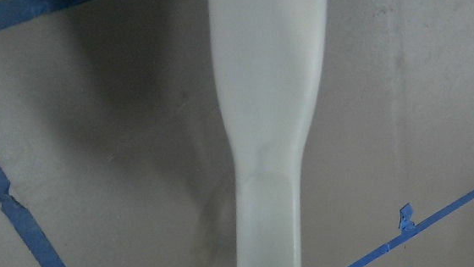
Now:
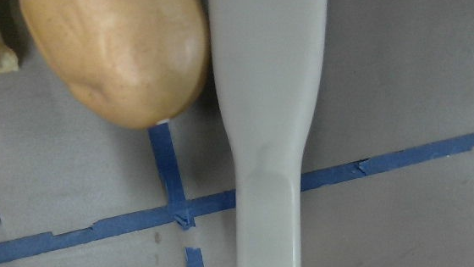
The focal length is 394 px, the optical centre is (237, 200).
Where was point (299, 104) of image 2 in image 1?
moved
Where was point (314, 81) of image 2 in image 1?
moved
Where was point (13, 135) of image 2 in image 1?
out of view
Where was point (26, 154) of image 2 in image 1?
out of view
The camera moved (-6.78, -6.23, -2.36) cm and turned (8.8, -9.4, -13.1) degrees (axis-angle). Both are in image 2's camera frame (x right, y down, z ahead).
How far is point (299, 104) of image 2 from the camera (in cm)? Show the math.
In image 1: it moved, so can't triangulate
Depth by eye ≈ 12.7 cm
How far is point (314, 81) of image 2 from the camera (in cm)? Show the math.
In image 1: it moved, so can't triangulate
Depth by eye ≈ 12.8 cm
